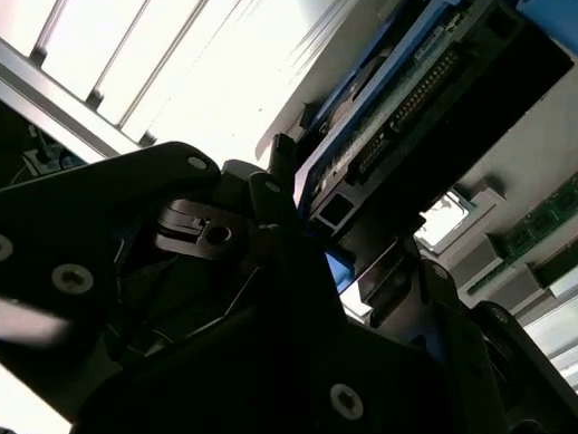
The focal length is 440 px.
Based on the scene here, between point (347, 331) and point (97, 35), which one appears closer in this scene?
point (347, 331)

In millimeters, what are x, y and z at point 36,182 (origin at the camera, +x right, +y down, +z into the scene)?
(-47, -6, 81)

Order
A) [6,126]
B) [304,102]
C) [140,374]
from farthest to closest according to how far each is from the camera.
[6,126], [304,102], [140,374]

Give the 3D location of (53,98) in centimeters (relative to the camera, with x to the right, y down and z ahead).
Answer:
(-15.0, -7.5, 27.9)

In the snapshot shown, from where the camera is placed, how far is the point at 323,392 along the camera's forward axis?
64 mm

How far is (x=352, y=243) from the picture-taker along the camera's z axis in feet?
0.39

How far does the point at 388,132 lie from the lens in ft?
0.35

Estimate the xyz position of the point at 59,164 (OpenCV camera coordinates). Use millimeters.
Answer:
(-659, -151, 1263)

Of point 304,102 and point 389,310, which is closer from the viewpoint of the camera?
point 389,310

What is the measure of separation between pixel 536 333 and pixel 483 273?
10.1 centimetres

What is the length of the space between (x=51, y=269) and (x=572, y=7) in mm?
97

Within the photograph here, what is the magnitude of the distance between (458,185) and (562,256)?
8.3cm

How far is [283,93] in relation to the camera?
259 mm

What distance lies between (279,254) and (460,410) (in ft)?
0.14

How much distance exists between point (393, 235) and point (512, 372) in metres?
0.04

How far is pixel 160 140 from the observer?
0.934 feet

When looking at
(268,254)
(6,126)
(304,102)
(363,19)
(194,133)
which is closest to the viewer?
(268,254)

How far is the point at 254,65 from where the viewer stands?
0.26 meters

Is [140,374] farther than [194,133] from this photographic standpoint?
No

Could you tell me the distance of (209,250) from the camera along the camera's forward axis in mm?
109

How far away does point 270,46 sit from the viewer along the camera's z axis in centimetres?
24.9

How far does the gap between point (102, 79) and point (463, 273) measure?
0.25 meters

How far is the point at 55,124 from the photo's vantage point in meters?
0.29
